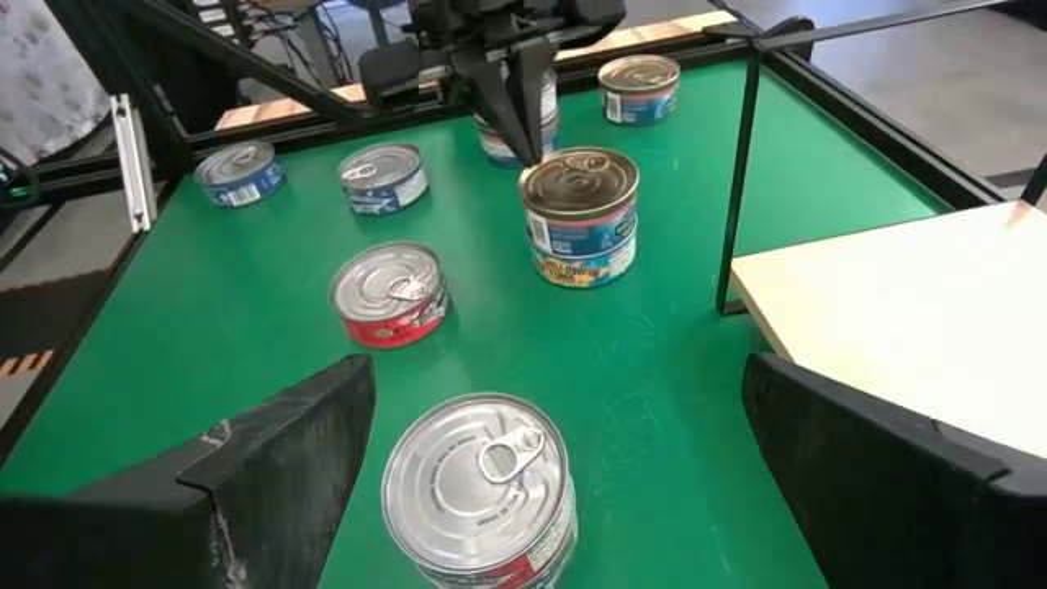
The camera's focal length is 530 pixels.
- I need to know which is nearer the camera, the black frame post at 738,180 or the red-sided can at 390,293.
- The black frame post.
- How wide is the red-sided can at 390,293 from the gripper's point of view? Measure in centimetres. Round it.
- 8 centimetres.
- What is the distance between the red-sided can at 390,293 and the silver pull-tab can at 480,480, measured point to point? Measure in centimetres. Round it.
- 19 centimetres.
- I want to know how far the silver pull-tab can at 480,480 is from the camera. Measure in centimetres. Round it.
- 24 centimetres.
